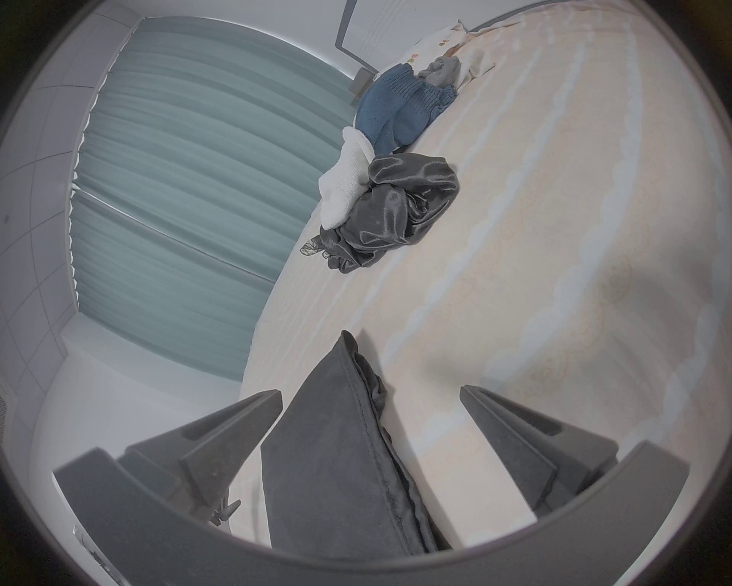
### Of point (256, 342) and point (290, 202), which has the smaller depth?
point (256, 342)

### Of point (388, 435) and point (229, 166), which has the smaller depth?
point (388, 435)

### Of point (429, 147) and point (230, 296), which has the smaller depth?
point (429, 147)

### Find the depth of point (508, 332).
96 mm

